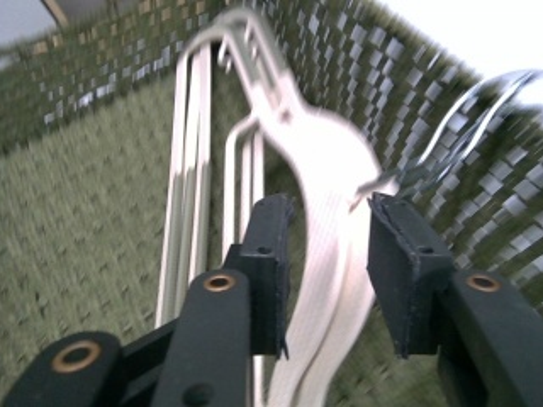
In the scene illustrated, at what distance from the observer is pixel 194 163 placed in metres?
0.266

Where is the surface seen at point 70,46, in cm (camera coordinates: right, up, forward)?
(-14.2, 11.1, 26.8)

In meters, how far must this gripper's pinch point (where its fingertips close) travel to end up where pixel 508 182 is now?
0.086

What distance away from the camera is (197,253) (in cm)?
23.4

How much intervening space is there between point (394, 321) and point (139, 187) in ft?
0.725

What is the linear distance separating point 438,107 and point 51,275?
0.243 meters

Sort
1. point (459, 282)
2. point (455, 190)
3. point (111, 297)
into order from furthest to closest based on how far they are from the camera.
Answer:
point (111, 297) > point (455, 190) > point (459, 282)

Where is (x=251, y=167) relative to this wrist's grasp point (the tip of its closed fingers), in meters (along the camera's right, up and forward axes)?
(-0.029, 0.033, 0.145)

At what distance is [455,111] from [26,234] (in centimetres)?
27.0

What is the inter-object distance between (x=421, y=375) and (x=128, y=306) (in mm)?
170

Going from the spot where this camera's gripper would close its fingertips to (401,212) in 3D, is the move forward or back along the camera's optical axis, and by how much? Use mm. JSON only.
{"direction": "back", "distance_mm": 20}

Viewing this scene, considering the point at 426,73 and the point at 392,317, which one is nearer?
the point at 392,317

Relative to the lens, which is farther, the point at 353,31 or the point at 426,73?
the point at 353,31

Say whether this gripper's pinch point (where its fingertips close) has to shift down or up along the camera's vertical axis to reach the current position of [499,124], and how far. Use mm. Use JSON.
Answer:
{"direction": "up", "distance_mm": 37}

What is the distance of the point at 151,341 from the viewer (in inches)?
2.68

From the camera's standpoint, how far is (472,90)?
133 millimetres

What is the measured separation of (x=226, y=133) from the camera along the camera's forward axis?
0.912ft

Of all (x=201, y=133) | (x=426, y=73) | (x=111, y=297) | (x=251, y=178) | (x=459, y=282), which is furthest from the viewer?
(x=201, y=133)

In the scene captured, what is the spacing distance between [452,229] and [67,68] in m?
0.285

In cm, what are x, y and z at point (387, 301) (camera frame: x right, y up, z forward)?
(2.8, -2.3, 8.7)

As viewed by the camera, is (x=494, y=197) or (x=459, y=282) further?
(x=494, y=197)

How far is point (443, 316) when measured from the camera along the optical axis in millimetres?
72

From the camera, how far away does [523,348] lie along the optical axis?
52 mm

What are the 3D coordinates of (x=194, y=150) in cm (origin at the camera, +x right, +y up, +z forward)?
(-5.6, 3.9, 27.1)

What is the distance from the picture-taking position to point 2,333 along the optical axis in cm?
22.5

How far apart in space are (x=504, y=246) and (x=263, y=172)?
151 mm

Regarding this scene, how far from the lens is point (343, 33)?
0.603ft
